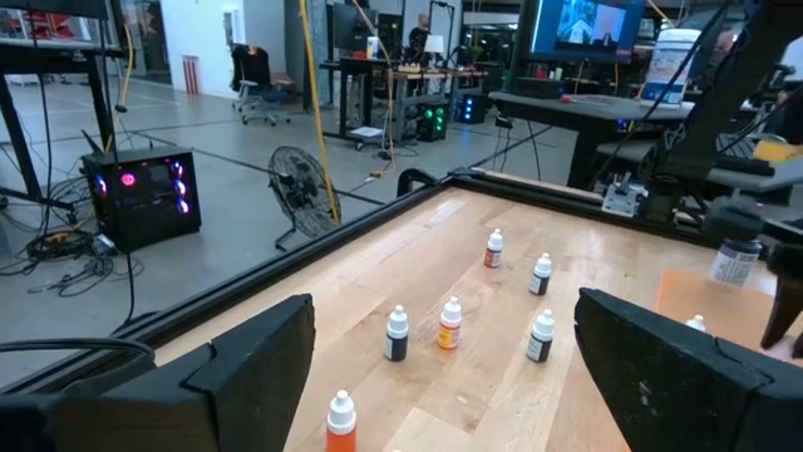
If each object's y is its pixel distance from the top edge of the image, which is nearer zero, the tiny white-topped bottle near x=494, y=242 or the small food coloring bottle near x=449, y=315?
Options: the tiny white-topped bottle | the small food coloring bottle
the tiny white-topped bottle
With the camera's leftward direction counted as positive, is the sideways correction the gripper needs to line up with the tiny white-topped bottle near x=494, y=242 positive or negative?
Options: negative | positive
negative
